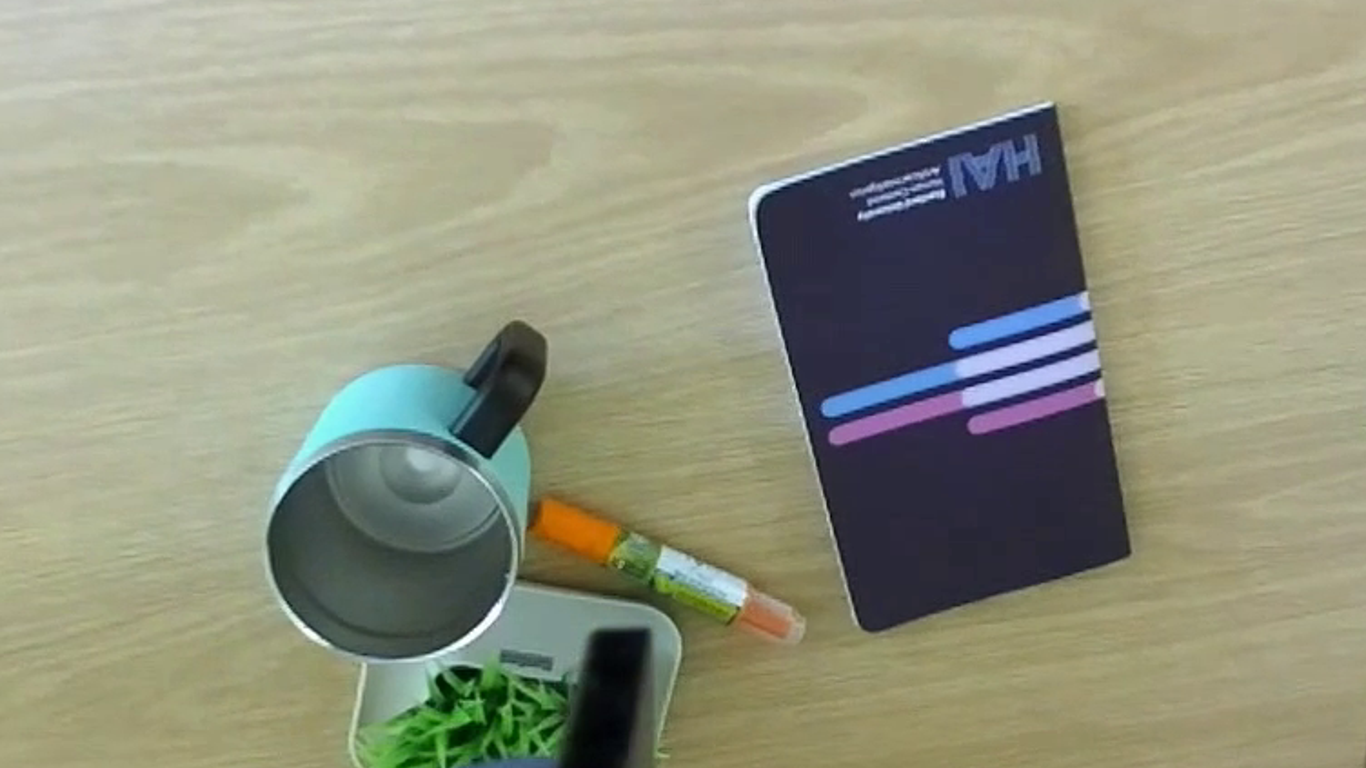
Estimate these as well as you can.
**Question:** Along its longest axis, how long is the dark purple notebook (cm)? Just the number.
**Answer:** 20.4

**Question:** will need to grip the dark purple notebook, how wide is it
[cm] Just the number.
**Answer:** 12.9

**Question:** How far back from the lens is the dark purple notebook (cm)? Just the number.
**Answer:** 54.9

**Question:** The dark purple notebook at pixel (914, 242) is how far from the slim orange marker at pixel (673, 572) (cm)? Just the number.
**Answer:** 17.4

